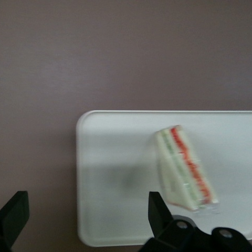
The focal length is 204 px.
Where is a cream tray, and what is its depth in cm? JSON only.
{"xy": [114, 157], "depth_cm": 38.5}
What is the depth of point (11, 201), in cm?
12.8
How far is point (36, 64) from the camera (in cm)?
35.8
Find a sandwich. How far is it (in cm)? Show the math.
Position in the image: (186, 169)
Edges: (159, 130), (197, 210)
Size in the image = sqrt((197 - 159)^2 + (210 - 130)^2) = 89 px
True size ≈ 15.2 cm
Distance = focal length * true size / size in the image = 204 * 15.2 / 89 = 34.8 cm
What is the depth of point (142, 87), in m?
0.37
